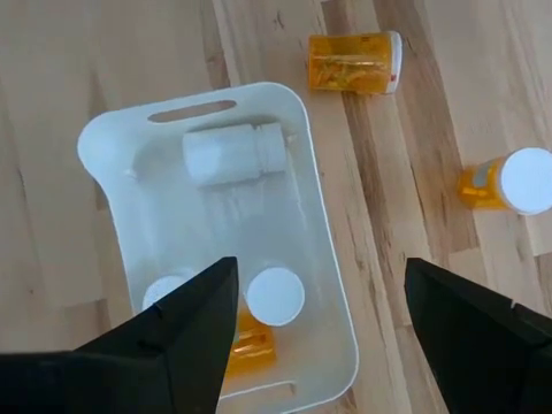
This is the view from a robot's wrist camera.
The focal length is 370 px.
> Does this frame include the pale bottle?
yes
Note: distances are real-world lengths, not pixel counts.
> Please determine how far apart the spot at pixel <71, 22> and the spot at pixel <43, 207> are.
0.153m
> Depth to the spot at pixel <281, 100>, please.
0.251m
